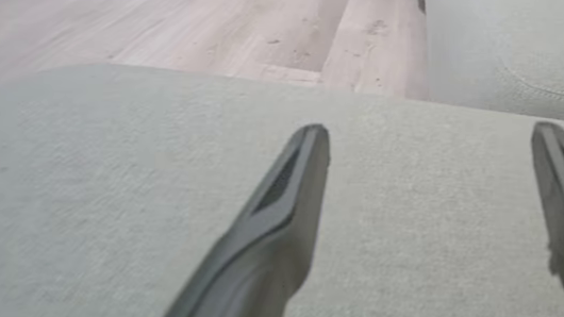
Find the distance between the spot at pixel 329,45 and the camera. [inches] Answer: 55.6in, roughly.
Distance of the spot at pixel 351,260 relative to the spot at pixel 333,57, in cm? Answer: Around 111.9cm, point to point.
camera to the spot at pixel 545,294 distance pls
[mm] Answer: About 246mm.
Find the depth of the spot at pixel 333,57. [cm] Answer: Somewhere near 134.2cm.
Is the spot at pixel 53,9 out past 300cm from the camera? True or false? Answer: false
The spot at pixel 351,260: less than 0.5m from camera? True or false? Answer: true
